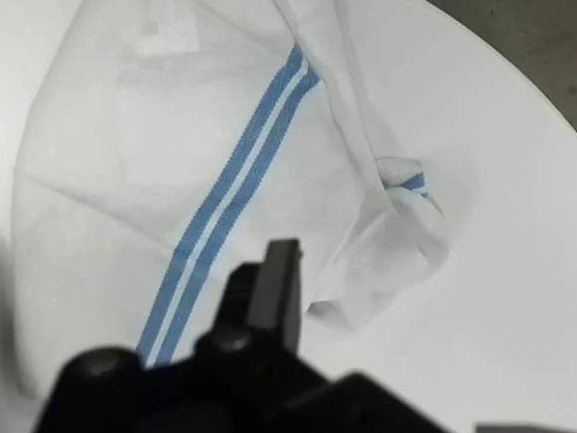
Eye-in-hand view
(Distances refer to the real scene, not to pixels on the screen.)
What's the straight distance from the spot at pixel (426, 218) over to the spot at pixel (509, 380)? 5.7 in
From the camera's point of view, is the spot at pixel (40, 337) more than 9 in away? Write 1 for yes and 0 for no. 1
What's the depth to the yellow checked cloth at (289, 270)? not in frame
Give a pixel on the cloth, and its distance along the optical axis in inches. (149, 93), 18.2 in
